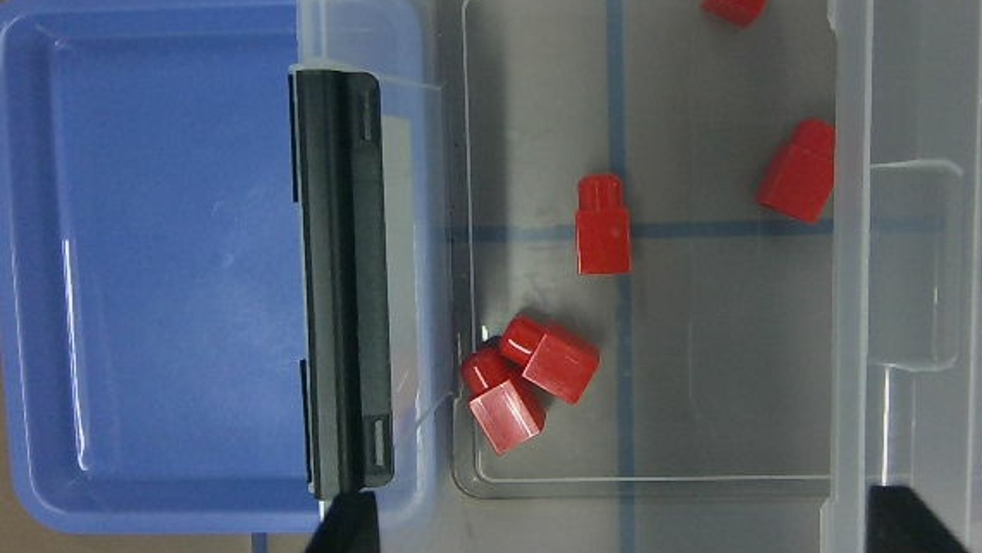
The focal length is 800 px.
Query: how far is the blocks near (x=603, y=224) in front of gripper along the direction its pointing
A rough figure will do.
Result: The remaining forward travel before the fingers are even with the blocks near (x=603, y=224) is 0.30 m.
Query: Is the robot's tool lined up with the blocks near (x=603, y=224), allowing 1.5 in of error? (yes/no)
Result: Yes
